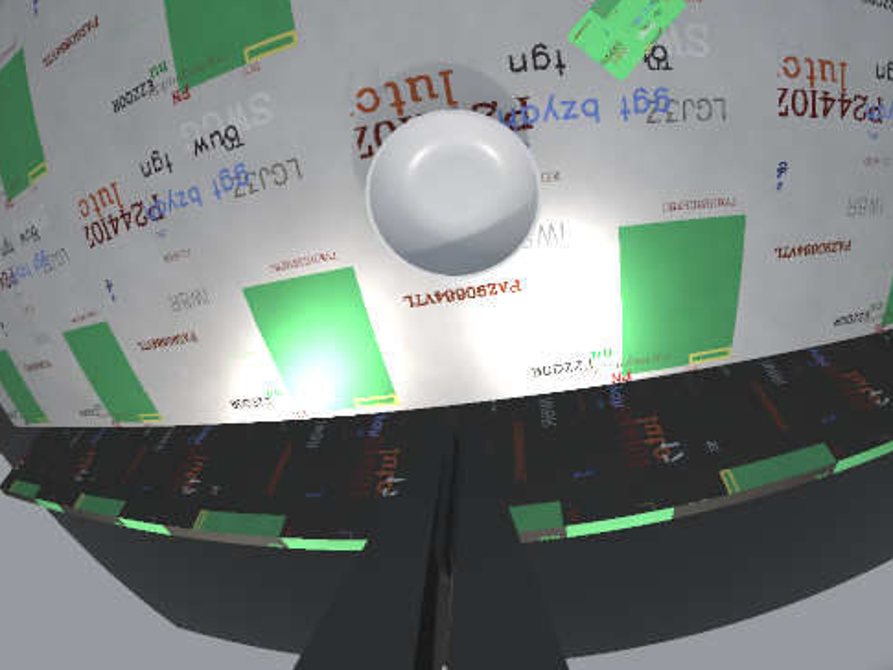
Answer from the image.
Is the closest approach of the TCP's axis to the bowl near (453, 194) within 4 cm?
yes

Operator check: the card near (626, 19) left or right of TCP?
right

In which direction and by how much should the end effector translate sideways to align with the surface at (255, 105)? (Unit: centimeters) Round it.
left 19 cm

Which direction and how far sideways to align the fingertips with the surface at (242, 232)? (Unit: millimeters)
left 220 mm

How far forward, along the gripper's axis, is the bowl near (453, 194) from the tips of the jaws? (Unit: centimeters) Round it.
26 cm

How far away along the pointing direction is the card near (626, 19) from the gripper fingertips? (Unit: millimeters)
262 mm

